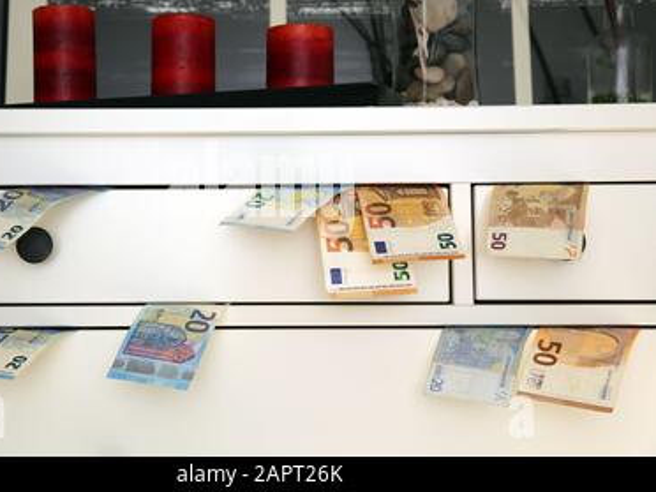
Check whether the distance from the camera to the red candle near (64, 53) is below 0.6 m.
no
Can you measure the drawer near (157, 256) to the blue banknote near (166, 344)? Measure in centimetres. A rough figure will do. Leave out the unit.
9
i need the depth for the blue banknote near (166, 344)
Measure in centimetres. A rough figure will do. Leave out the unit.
110
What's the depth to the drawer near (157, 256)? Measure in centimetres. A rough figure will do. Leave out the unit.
114
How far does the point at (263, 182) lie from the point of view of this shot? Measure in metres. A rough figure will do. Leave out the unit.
1.14
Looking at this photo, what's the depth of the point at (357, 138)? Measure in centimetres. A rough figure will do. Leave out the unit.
114
